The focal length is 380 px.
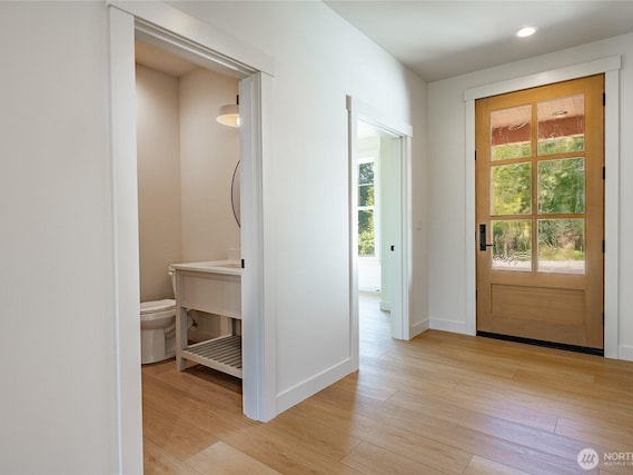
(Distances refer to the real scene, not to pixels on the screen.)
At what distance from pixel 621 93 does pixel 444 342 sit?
2.53 metres

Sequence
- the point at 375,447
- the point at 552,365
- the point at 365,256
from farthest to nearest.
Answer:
1. the point at 365,256
2. the point at 552,365
3. the point at 375,447

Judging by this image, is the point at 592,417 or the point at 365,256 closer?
the point at 592,417

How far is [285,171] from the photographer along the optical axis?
7.47 ft

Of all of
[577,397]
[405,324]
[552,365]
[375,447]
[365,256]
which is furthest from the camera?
[365,256]

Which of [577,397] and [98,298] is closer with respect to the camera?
[98,298]

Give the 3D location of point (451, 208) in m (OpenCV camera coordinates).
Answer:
(1.39, -0.30, 3.93)

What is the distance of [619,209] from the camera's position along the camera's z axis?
120 inches

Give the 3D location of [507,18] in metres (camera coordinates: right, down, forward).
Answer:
(1.38, -1.58, 2.75)

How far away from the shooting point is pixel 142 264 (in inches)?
143

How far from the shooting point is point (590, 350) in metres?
3.22

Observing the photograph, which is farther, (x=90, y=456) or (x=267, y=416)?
(x=267, y=416)

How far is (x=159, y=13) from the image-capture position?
1635mm

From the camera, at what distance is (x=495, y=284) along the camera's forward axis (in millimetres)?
3690

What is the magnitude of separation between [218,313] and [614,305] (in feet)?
10.3

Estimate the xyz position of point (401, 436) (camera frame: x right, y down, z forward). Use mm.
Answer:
(435, 1023, 1970)

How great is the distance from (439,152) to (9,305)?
12.2 feet

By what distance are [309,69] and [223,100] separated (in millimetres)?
1274

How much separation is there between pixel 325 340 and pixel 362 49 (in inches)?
87.2

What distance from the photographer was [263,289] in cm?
214

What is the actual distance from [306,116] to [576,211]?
2483 mm

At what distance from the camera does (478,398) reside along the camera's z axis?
239 centimetres

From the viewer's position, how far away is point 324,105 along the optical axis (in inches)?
102
